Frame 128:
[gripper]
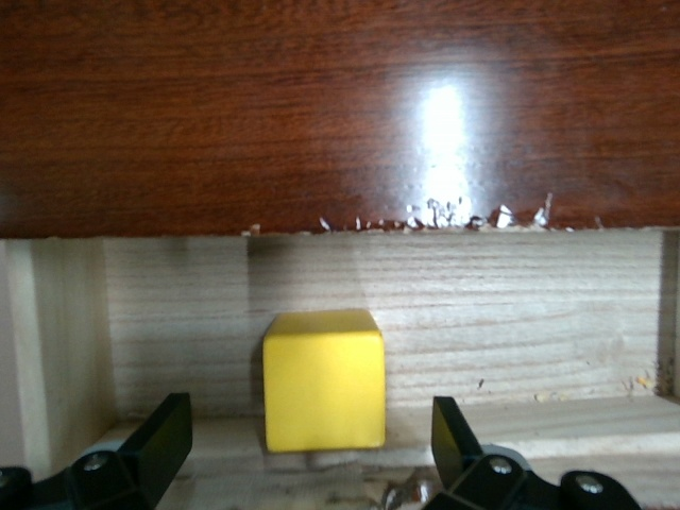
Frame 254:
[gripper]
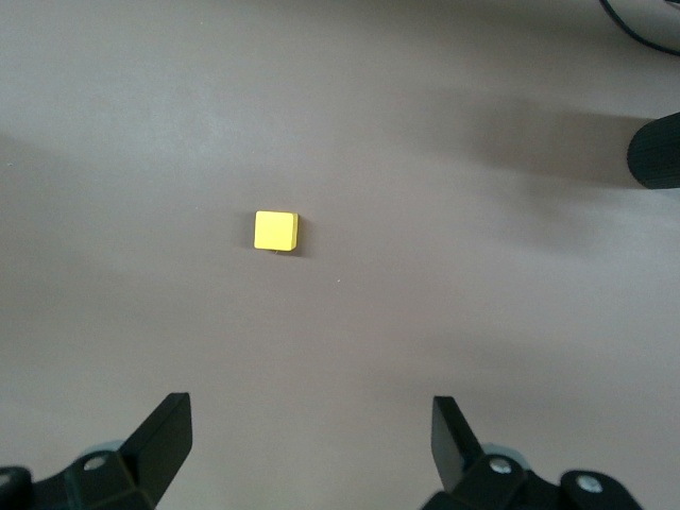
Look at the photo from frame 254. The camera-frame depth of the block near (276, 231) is 545 mm.
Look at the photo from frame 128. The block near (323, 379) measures 51 mm across.
